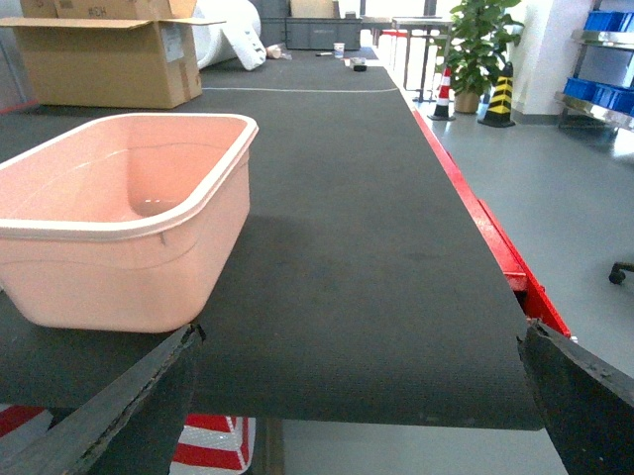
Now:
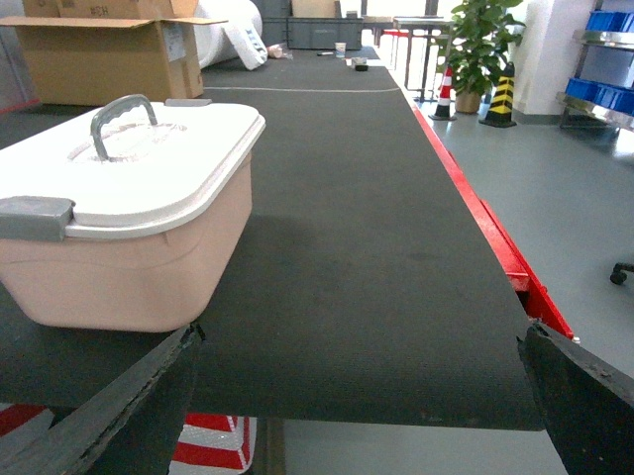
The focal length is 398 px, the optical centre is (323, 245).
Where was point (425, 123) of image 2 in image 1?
[423, 123]
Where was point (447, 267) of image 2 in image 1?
[445, 267]
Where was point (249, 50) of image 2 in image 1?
[247, 51]
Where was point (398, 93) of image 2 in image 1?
[397, 93]
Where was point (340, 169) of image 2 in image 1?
[338, 169]
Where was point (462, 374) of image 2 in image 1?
[459, 374]
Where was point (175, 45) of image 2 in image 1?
[173, 45]
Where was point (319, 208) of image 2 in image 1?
[317, 208]
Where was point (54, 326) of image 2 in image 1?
[52, 326]
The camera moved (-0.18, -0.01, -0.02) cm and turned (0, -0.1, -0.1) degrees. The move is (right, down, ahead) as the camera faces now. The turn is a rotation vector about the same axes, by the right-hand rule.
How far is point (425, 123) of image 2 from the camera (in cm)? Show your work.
Match in image 1: (423, 123)
Lens distortion: small
Corrected for the turn = (423, 123) rotated by (0, 0.1, 0.1) degrees = (424, 123)
Shift in x = 424 − 425 = -1 px, too small to triangulate
Depth by eye ≈ 113.1 cm
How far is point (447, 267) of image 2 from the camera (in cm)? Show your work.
Match in image 1: (445, 267)
Lens distortion: small
Corrected for the turn = (445, 267) rotated by (0, 0.1, 0.1) degrees = (446, 267)
Shift in x = 446 − 447 = -1 px, too small to triangulate
Depth by eye ≈ 51.4 cm
